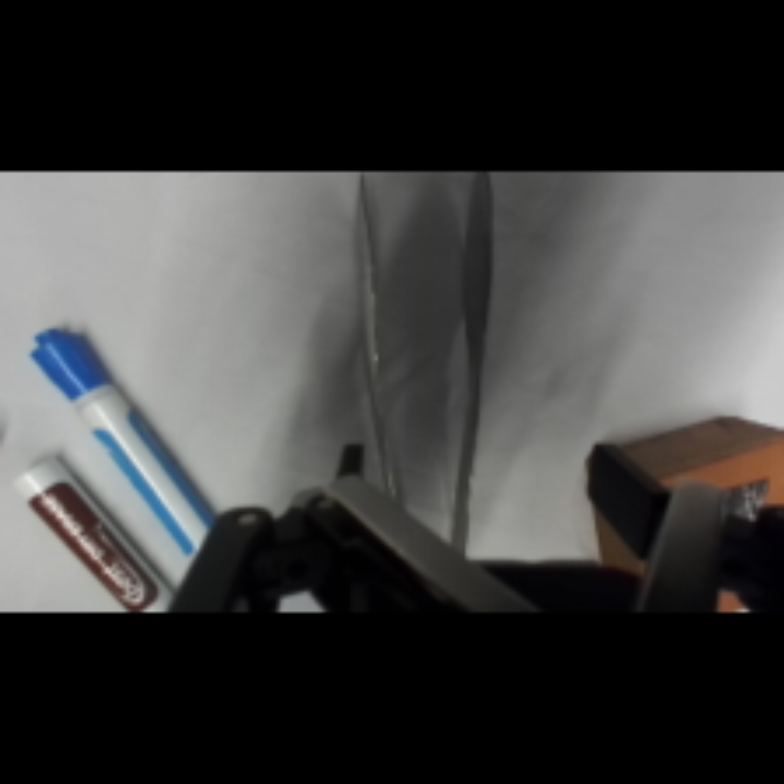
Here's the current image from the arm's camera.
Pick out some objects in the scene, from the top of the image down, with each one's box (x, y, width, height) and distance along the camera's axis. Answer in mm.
1. silver metal knife: [452, 172, 42, 381], 210 mm
2. blue and white marker: [32, 329, 182, 227], 178 mm
3. orange cardboard box: [595, 416, 189, 196], 202 mm
4. brown glue stick: [14, 458, 158, 154], 185 mm

